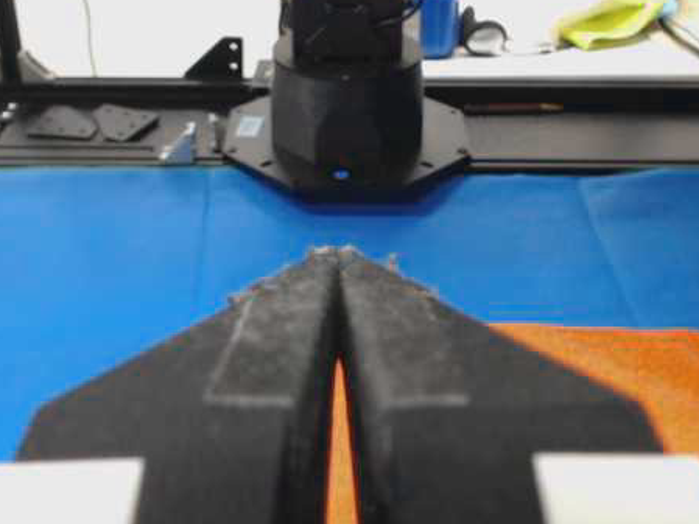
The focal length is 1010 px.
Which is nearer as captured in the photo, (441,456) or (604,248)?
(441,456)

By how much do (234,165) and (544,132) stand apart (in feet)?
0.731

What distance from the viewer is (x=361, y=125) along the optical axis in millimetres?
625

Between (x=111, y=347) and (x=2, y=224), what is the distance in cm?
14.8

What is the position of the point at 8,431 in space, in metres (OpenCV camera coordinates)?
(-0.163, 0.081, 0.482)

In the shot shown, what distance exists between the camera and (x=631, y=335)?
533 millimetres

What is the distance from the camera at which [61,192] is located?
0.658 meters

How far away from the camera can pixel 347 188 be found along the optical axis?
0.629 meters

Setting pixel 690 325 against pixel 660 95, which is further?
pixel 660 95

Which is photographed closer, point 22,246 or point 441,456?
point 441,456

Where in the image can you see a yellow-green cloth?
[614, 8]

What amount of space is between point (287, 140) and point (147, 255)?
122 millimetres

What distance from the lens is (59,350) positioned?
0.531 meters

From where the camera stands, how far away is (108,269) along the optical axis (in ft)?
1.934

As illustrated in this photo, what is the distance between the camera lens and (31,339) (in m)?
0.539

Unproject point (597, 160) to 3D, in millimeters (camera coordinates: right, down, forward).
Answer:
(167, -68, 685)

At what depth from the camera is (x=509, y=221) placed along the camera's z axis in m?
0.629

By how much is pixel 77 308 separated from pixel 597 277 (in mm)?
293
